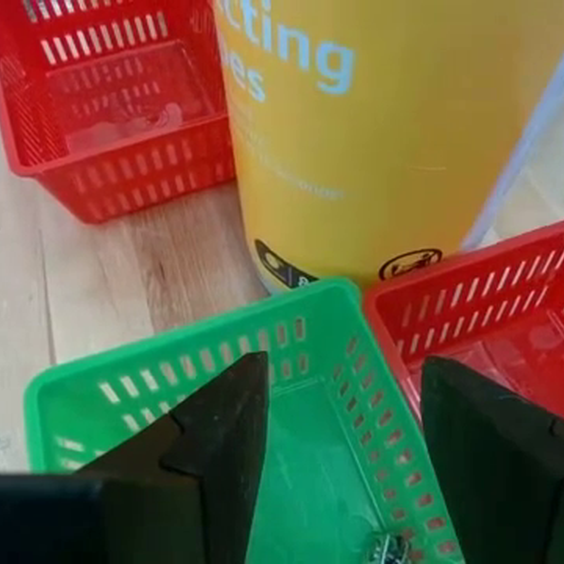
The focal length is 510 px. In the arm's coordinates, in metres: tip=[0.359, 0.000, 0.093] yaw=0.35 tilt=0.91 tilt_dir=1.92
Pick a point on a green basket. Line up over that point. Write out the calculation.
Green basket: pixel (312, 368)
Where the gripper would land: (324, 470)
Offset right in the image ≈ -0.005 m
Offset up in the image ≈ 0.040 m
Image right, in the arm's axes = (cos(yaw), sin(yaw)) = (cos(0.35), sin(0.35)) = (0.939, 0.343)
Image up, in the arm's axes = (-sin(yaw), cos(yaw)) = (-0.343, 0.939)
Move = offset right × image right + offset up × image up = -0.005 × (0.939, 0.343) + 0.040 × (-0.343, 0.939) = (-0.018, 0.036) m
Goal = tip + move = (0.359, 0.000) + (-0.018, 0.036) = (0.341, 0.036) m
Distance to move = √((-0.018)² + 0.036²) = 0.040 m
Lined up already (within 0.02 m)? 0.040 ≥ 0.02, so no
